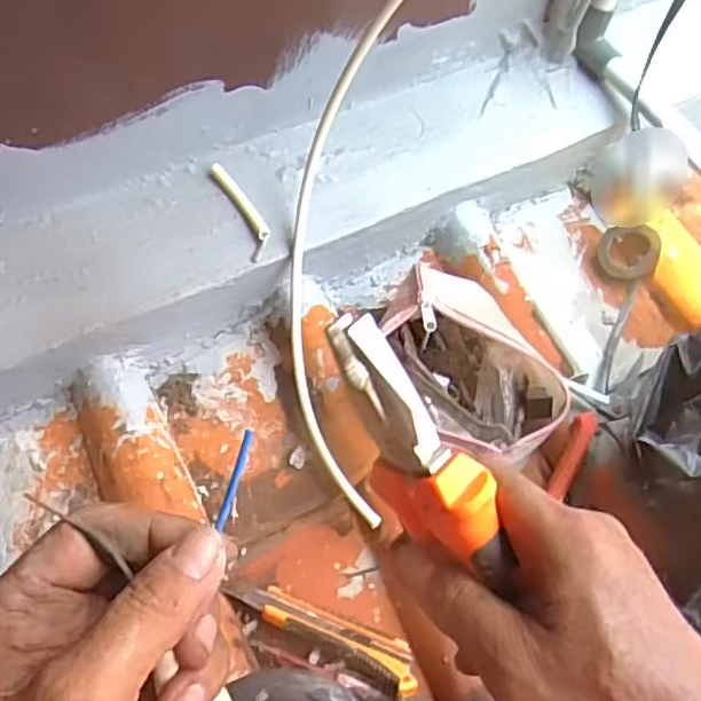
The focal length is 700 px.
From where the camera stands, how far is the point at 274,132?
66.6 cm

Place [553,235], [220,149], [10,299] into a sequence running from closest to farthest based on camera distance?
[10,299] < [220,149] < [553,235]

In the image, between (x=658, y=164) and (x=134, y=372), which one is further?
(x=658, y=164)

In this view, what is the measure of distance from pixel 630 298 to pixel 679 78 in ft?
0.839

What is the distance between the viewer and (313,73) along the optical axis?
2.077 feet

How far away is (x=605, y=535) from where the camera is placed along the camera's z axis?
0.249 meters

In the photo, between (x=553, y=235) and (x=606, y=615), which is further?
(x=553, y=235)

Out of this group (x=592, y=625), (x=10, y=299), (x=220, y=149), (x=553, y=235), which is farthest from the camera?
(x=553, y=235)

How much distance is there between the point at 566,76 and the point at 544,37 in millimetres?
46

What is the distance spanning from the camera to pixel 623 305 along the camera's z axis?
698 mm

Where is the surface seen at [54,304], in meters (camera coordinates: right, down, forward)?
(-0.246, -0.039, 0.583)

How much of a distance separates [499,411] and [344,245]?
8.24 inches

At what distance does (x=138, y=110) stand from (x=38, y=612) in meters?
0.458

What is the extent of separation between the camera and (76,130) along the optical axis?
56.9cm

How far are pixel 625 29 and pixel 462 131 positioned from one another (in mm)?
237

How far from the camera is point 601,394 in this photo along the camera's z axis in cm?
63.5

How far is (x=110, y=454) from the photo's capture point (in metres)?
0.579

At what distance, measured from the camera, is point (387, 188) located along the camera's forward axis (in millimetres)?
657

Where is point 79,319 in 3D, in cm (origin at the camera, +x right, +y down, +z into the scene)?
(-22.5, -2.6, 58.2)

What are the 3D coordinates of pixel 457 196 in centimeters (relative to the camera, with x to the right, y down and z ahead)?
(10.4, -15.0, 68.3)

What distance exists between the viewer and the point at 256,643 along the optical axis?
0.562 meters

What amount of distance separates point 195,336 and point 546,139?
15.50 inches
